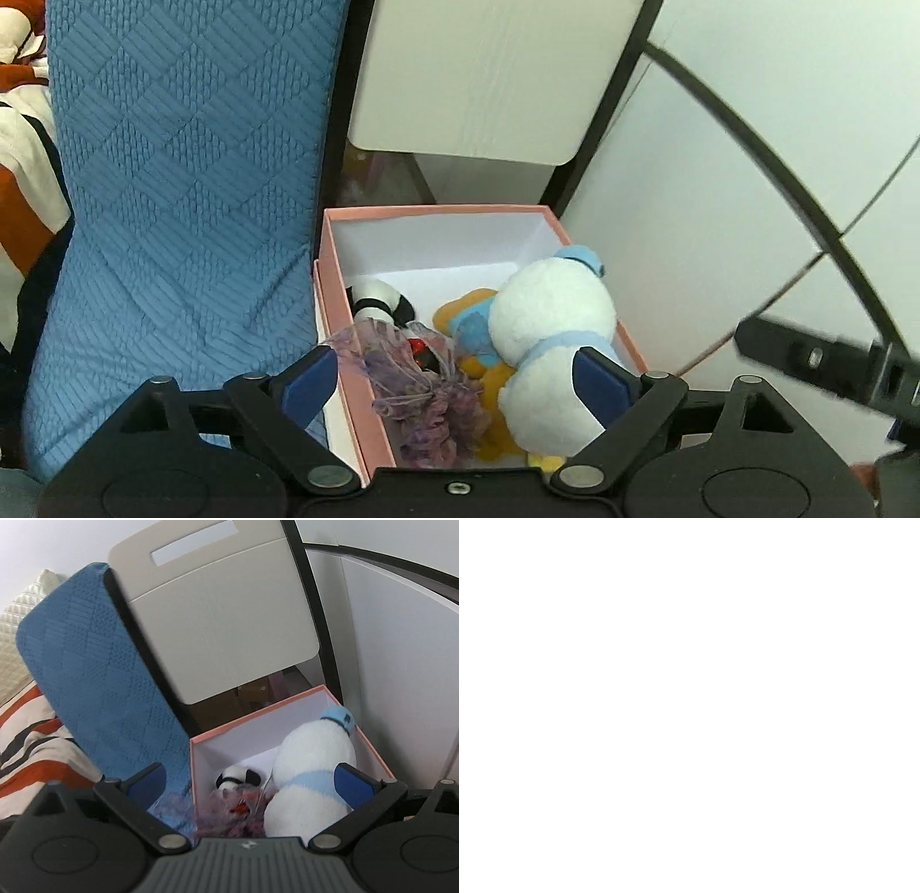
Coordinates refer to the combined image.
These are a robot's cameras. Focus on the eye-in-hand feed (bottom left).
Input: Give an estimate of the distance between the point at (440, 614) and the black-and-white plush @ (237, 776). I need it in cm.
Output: 43.5 centimetres.
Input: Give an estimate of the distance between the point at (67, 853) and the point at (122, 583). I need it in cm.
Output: 43.1 centimetres.
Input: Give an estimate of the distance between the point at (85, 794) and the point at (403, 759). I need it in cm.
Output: 58.1 centimetres.
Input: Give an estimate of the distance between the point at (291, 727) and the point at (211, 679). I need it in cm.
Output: 19.4 centimetres.
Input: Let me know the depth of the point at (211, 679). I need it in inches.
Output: 18.9 inches.
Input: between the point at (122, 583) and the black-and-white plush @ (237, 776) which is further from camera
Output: The black-and-white plush @ (237, 776).
